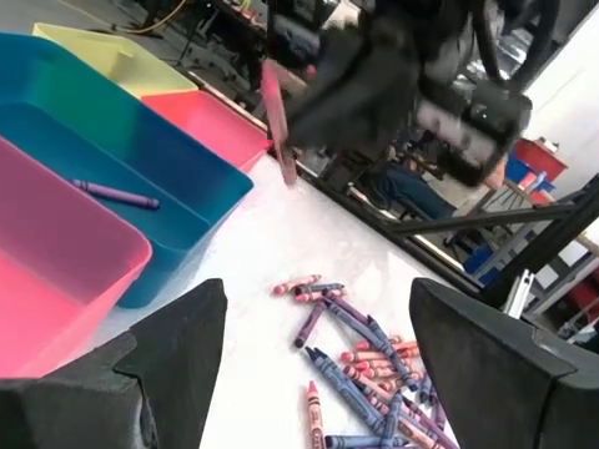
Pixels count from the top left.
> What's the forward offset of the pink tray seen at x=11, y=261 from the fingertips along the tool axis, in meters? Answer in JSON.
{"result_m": 0.138}
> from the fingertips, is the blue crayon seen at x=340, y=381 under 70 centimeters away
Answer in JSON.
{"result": true}
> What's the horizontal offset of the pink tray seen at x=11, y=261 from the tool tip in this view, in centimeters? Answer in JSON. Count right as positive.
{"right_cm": -18.3}
